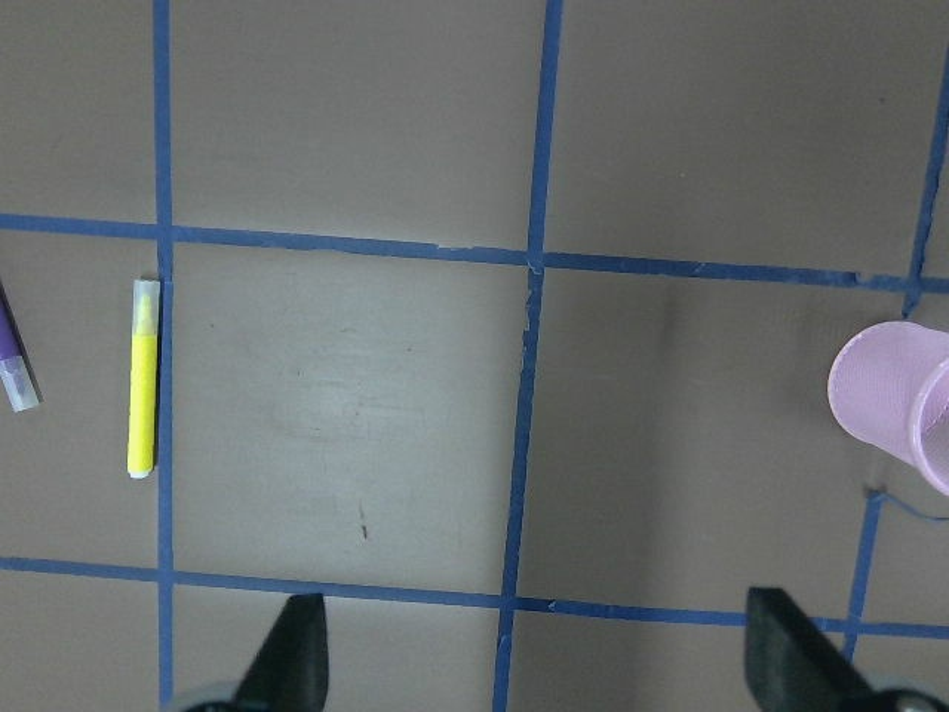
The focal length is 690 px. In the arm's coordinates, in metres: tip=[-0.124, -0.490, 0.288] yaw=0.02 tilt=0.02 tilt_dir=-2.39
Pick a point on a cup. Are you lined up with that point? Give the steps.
Cup: pixel (887, 384)
Going straight down, the gripper lands at: (507, 388)
Gap right in the image ≈ 0.211 m
Gap up in the image ≈ 0.010 m
Image right, in the arm's axes = (cos(yaw), sin(yaw)) = (cos(0.02), sin(0.02)) = (1.000, 0.020)
Image up, in the arm's axes = (-sin(yaw), cos(yaw)) = (-0.020, 1.000)
Move = gap right · image right + gap up · image up = 0.211 · (1.000, 0.020) + 0.010 · (-0.020, 1.000) = (0.211, 0.014) m
Goal = tip + move = (-0.124, -0.490) + (0.211, 0.014) = (0.087, -0.476) m
Distance to move = √(0.211² + 0.014²) = 0.211 m
Lined up (within 0.02 m)? 0.211 ≥ 0.02, so no
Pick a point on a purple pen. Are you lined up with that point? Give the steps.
Purple pen: pixel (15, 374)
Going straight down, the gripper lands at: (507, 388)
Gap right in the image ≈ -0.327 m
Gap up in the image ≈ 0.017 m
Image right, in the arm's axes = (cos(yaw), sin(yaw)) = (cos(0.02), sin(0.02)) = (1.000, 0.020)
Image up, in the arm's axes = (-sin(yaw), cos(yaw)) = (-0.020, 1.000)
Move = gap right · image right + gap up · image up = -0.327 · (1.000, 0.020) + 0.017 · (-0.020, 1.000) = (-0.327, 0.010) m
Goal = tip + move = (-0.124, -0.490) + (-0.327, 0.010) = (-0.451, -0.480) m
Distance to move = √((-0.327)² + 0.010²) = 0.327 m
Lined up (within 0.02 m)? 0.327 ≥ 0.02, so no
